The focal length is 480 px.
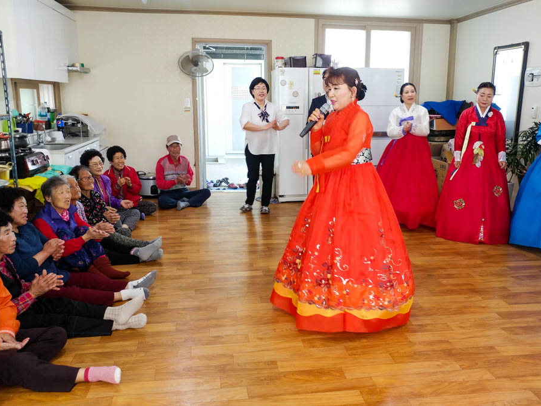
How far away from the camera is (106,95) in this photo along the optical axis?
6.33 meters

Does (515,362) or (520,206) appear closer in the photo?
(515,362)

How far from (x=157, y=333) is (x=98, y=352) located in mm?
328

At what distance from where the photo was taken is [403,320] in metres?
2.71

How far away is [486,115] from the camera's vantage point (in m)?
4.29

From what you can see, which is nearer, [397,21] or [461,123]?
[461,123]

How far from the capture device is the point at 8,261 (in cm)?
249

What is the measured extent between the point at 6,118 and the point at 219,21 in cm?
378

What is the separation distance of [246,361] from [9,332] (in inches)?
42.7

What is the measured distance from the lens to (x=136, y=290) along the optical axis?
3020 millimetres

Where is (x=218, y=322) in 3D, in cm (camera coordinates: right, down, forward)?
(-30, 70, 283)

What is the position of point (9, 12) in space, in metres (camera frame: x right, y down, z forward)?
(-2.27, -1.66, 4.32)

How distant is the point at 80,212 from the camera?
348 cm

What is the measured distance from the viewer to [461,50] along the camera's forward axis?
6407 mm

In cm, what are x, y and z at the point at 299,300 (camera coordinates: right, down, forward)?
(16, 53, 262)

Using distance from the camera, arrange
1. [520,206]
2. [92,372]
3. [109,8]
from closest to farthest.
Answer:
[92,372] → [520,206] → [109,8]

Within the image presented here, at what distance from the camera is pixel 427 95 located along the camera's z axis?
6713 mm

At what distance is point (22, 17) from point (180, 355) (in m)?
3.68

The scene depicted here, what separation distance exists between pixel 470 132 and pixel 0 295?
12.6 ft

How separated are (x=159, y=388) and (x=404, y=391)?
1.09 meters

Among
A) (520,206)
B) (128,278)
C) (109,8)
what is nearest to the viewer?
(128,278)

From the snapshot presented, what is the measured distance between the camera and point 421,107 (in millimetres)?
4729
